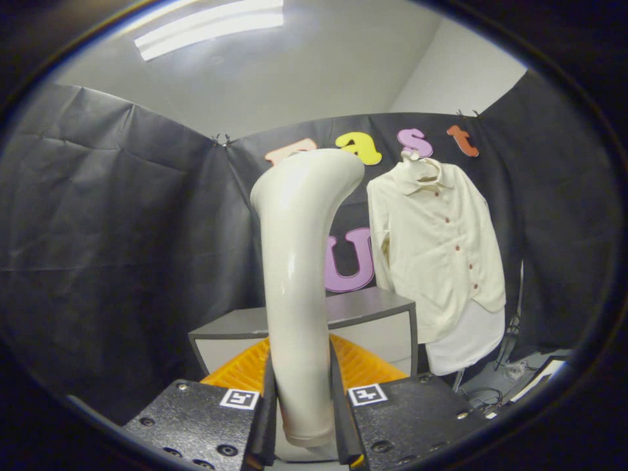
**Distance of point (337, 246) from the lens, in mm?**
927 millimetres

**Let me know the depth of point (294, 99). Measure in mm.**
1944 millimetres

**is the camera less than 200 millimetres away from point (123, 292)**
no

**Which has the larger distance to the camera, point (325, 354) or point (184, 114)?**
point (184, 114)

